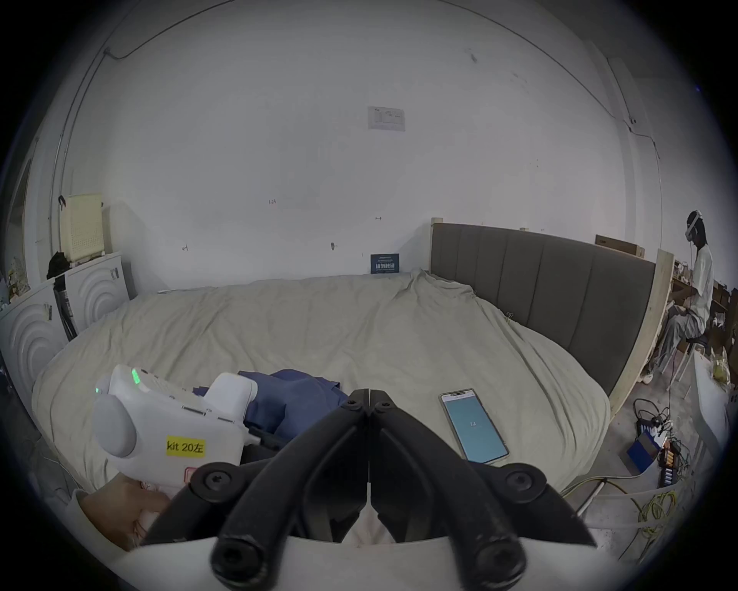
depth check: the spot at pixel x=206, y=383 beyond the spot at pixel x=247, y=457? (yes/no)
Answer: Yes.
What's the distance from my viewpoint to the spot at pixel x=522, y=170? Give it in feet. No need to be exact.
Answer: In camera coordinates, the spot at pixel x=522, y=170 has a depth of 4 feet.
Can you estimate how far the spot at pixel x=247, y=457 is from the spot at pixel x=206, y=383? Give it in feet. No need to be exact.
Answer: The distance of the spot at pixel x=206, y=383 from the spot at pixel x=247, y=457 is about 1 foot.
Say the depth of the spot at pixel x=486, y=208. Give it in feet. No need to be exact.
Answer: From the lens, the spot at pixel x=486, y=208 is about 4 feet away.
